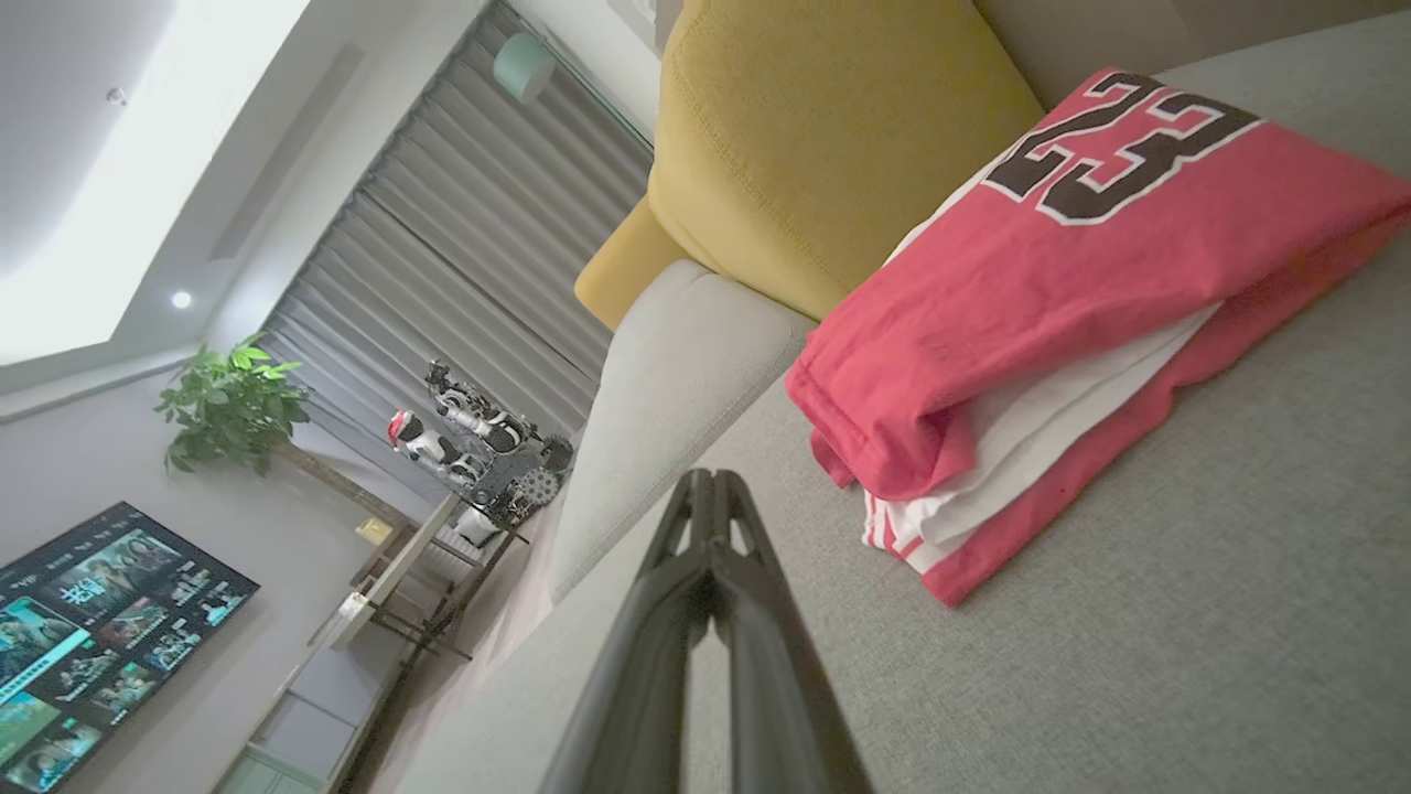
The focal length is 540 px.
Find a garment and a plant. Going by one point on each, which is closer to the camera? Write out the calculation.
Garment: at (1047, 309), depth ≈ 20.9 cm
Plant: at (233, 404), depth ≈ 279.3 cm
Depths: 20.9 < 279.3
Closer to the camera: garment
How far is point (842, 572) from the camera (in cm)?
25.8
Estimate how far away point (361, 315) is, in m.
3.625
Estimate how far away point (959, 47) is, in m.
0.530
